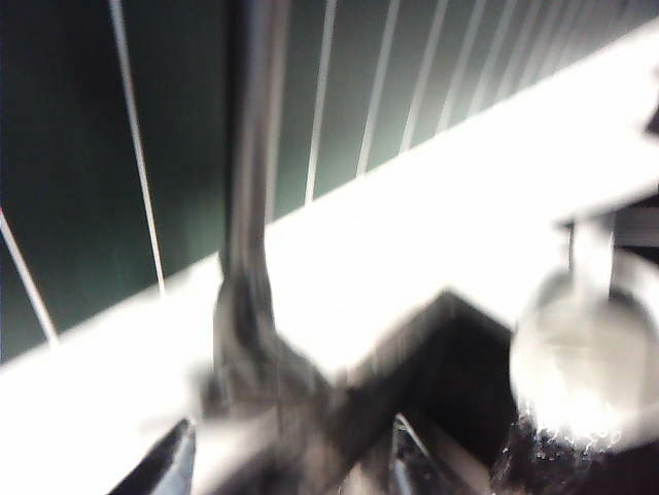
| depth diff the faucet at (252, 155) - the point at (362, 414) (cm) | -20.4 |
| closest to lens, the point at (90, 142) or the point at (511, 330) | point at (90, 142) |
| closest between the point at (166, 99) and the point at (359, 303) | point at (166, 99) |
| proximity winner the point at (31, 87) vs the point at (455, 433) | point at (31, 87) |
